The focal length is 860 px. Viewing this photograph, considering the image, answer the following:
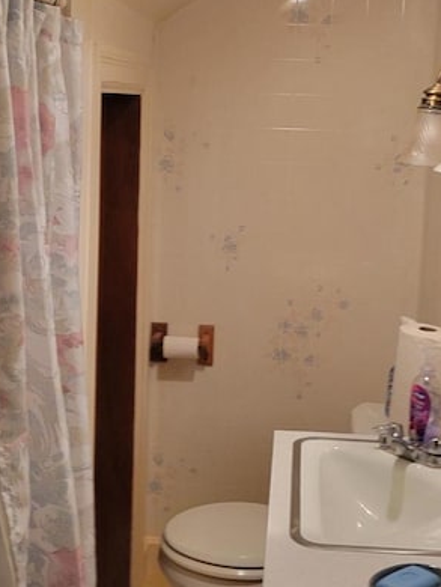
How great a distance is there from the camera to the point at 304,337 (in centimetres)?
278

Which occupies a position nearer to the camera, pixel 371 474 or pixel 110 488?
pixel 371 474

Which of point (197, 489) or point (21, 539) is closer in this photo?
point (21, 539)

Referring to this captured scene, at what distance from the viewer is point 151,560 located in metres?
2.95

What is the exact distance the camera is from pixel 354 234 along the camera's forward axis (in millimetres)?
2707

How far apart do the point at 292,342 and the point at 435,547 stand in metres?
1.28

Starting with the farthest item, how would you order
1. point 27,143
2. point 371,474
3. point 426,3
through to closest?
point 426,3 → point 371,474 → point 27,143

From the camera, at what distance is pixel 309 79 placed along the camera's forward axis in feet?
8.66

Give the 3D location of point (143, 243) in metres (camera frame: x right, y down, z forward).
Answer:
(-0.23, -0.16, 2.63)

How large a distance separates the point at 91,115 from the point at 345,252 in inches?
42.0

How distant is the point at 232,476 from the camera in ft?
9.46

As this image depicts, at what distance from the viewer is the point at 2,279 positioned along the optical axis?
1203 millimetres

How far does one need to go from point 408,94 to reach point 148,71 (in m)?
0.80

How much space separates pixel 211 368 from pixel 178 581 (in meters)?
0.77

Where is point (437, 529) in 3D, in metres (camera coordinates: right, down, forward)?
(0.41, 0.45, 1.66)

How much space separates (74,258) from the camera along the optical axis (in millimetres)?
1471

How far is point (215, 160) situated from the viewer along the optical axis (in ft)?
8.87

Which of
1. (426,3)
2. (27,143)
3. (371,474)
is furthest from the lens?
(426,3)

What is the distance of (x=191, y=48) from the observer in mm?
2646

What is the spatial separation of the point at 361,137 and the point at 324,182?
0.59 feet

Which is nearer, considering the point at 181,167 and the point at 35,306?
the point at 35,306

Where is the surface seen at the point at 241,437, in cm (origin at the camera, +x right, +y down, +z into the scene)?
(7, 47, 286)

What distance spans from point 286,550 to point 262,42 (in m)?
1.67
